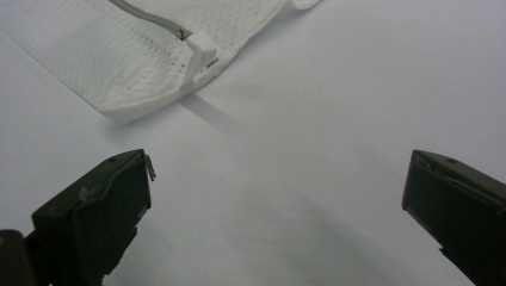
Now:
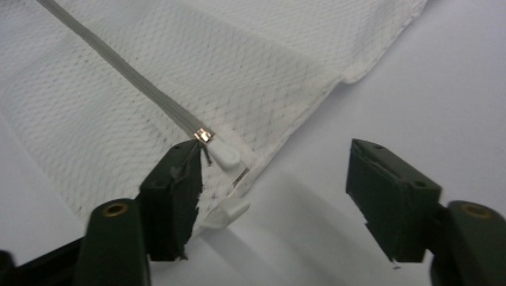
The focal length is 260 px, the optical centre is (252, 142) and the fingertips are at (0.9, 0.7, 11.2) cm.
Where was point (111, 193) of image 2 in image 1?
[110, 67]
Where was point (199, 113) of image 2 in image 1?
[180, 21]
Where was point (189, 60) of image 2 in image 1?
out of view
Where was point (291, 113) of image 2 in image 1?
[251, 21]
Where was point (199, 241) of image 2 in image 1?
[178, 105]
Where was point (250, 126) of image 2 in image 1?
[219, 30]
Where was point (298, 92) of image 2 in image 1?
[257, 6]
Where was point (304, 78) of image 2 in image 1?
out of view
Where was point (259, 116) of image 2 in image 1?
[227, 23]
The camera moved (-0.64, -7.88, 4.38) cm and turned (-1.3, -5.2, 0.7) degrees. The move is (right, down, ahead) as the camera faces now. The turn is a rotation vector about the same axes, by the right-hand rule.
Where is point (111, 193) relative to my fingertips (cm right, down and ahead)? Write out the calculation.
Same point in image 1: (110, 67)
Lens distortion: small
Corrected for the turn = (110, 67) rotated by (1.3, 5.2, -0.7) degrees = (138, 66)
Disparity in y = 66 - 193 = -127 px
Pixels from centre = 66 - 142 = -76 px
Depth = (focal length * move down - pixels from centre * move ahead) / disparity = (260 * (-7.88) - (-76) * 4.38) / (-127) = (-2048.8 - (-332.88)) / (-127) = -1715.92 / (-127) = 13.5 cm
Right of the camera = (x - centre x) * depth / focal length = (111 - 252) * 13.5 / 260 = -7.3 cm
Down from the camera = (y - centre y) * depth / focal length = (193 - 142) * 13.5 / 260 = 2.6 cm
From the fingertips = (right, down, depth) - fingertips = (-7.3, 2.6, 13.5) - (0.9, 0.7, 11.2) = (-8.2, 1.9, 2.3) cm
Between the fingers? no
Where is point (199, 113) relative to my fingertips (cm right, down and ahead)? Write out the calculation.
Same point in image 1: (180, 21)
Lens distortion: small
Corrected for the turn = (180, 21) rotated by (1.3, 5.2, -0.7) degrees = (203, 17)
Disparity in y = 17 - 113 = -96 px
Pixels from centre = 17 - 142 = -125 px
Depth = (focal length * move down - pixels from centre * move ahead) / disparity = (260 * (-7.88) - (-125) * 4.38) / (-96) = (-2048.8 - (-547.5)) / (-96) = -1501.3 / (-96) = 15.6 cm
Right of the camera = (x - centre x) * depth / focal length = (199 - 252) * 15.6 / 260 = -3.2 cm
Down from the camera = (y - centre y) * depth / focal length = (113 - 142) * 15.6 / 260 = -1.7 cm
From the fingertips = (right, down, depth) - fingertips = (-3.2, -1.7, 15.6) - (0.9, 0.7, 11.2) = (-4.1, -2.4, 4.4) cm
Between the fingers? no
